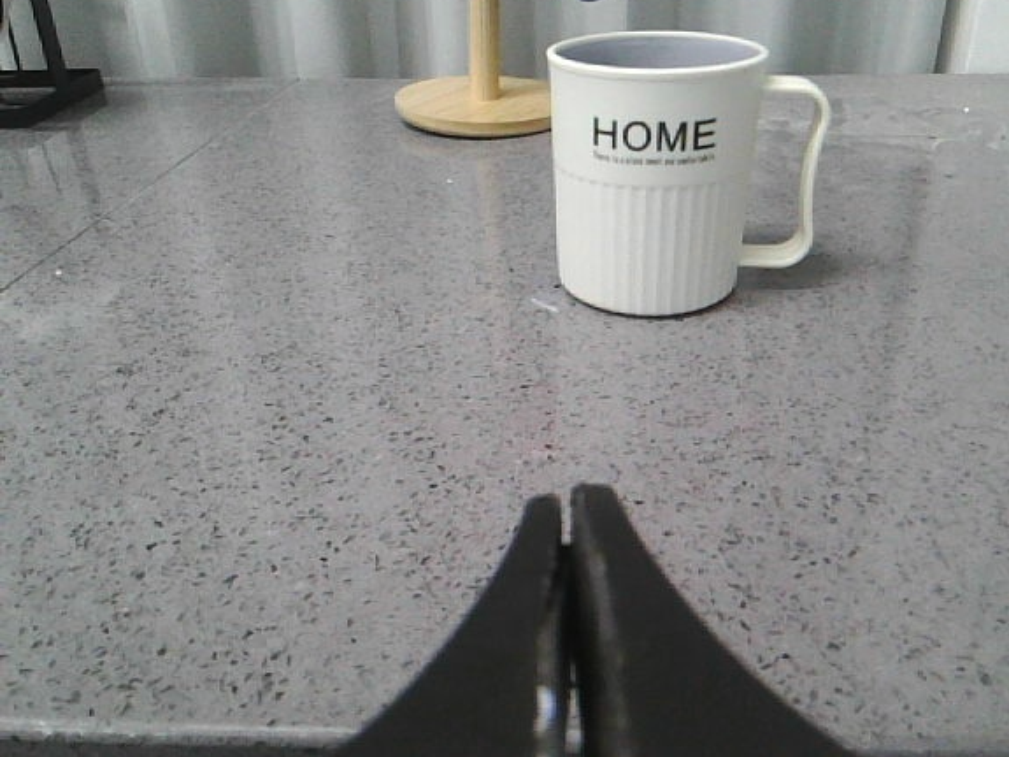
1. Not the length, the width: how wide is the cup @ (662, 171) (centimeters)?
around 10.4 centimeters
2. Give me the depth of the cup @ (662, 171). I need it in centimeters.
around 31.4 centimeters
